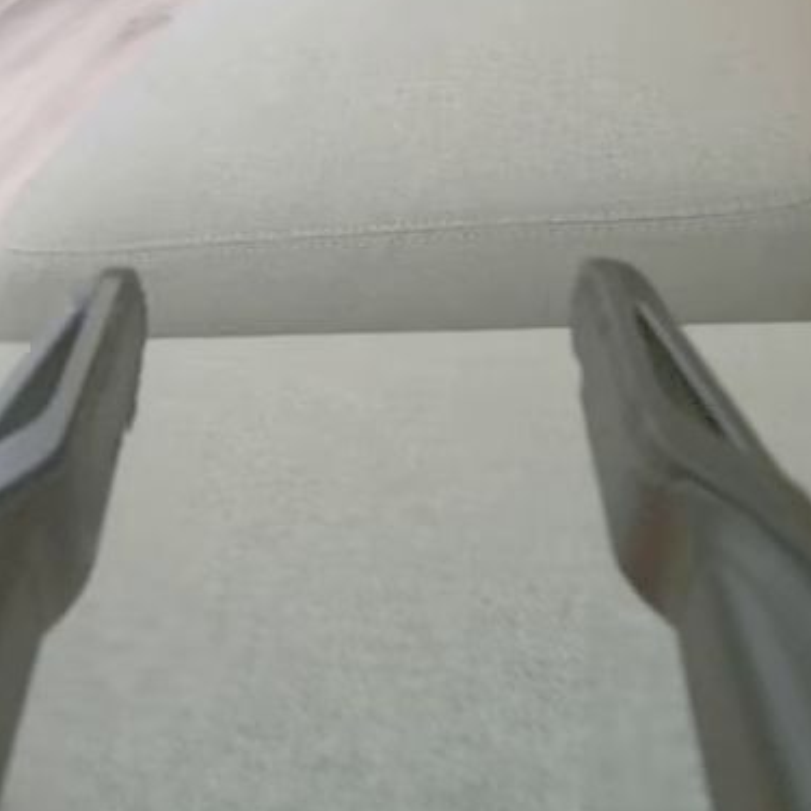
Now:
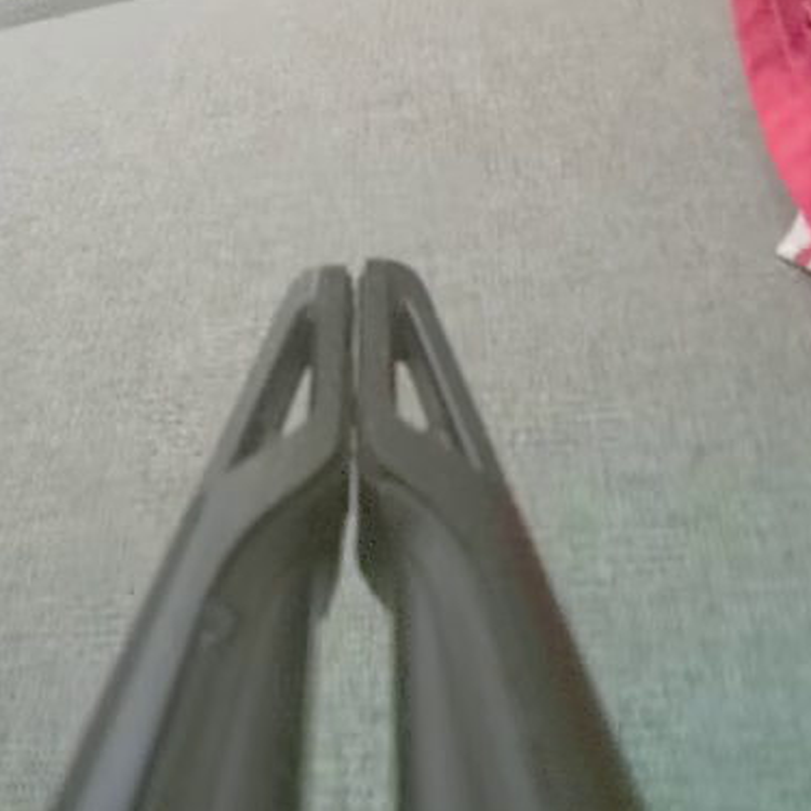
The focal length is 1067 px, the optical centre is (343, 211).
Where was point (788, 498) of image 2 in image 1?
out of view
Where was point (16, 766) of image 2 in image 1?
out of view
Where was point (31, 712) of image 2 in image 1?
out of view
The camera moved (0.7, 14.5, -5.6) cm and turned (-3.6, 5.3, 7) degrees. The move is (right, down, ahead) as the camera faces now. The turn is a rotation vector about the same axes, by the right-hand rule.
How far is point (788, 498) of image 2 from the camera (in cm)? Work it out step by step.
In image 1: out of view, so can't triangulate
Estimated depth ≈ 17.7 cm
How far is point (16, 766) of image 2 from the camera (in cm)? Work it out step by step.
In image 1: out of view, so can't triangulate
Estimated depth ≈ 17.6 cm
